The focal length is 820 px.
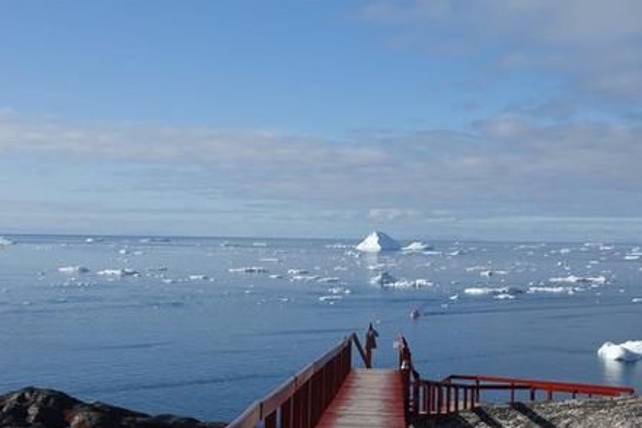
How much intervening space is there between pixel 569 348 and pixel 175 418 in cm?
3078

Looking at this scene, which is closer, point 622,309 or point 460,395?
point 460,395

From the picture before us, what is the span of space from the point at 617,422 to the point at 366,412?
4113 millimetres

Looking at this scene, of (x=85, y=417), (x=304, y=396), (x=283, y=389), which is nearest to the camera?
(x=283, y=389)

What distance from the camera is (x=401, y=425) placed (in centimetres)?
1194

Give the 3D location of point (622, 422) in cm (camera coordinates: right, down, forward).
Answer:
(489, 339, 1303)

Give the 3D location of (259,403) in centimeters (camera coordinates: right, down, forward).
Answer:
(-54, 169, 732)

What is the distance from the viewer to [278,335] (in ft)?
194

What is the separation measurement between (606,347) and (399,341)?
31282 mm

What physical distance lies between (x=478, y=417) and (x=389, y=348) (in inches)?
1484

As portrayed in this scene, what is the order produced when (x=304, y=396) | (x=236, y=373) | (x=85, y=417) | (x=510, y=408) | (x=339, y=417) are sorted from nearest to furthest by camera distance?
1. (x=304, y=396)
2. (x=339, y=417)
3. (x=510, y=408)
4. (x=85, y=417)
5. (x=236, y=373)

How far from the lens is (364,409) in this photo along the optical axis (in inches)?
532

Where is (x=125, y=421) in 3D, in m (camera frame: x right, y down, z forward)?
(-6.86, 7.32, 29.28)

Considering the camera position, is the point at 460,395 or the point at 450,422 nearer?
the point at 450,422

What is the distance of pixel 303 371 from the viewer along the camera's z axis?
1023 centimetres

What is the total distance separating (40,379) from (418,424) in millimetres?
33275

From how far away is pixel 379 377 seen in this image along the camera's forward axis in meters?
17.8

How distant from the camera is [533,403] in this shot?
15.5 m

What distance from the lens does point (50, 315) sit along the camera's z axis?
71164mm

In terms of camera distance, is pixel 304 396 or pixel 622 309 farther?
pixel 622 309

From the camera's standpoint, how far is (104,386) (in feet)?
140

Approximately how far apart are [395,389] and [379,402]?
1714 mm

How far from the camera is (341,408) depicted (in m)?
13.7
